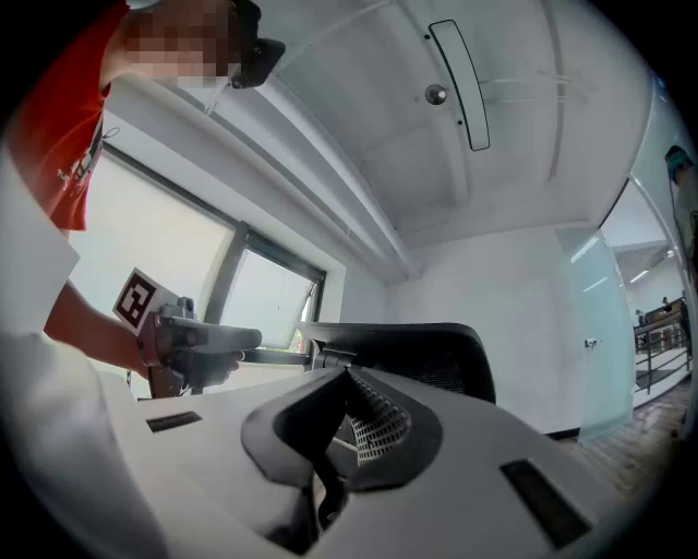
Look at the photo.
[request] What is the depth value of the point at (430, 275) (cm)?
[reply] around 236.3 cm
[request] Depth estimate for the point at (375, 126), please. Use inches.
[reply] around 66.0 in
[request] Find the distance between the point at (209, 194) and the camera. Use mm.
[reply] around 893 mm
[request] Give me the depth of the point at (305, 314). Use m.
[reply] around 1.658 m
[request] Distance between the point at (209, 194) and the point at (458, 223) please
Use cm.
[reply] around 322.7 cm
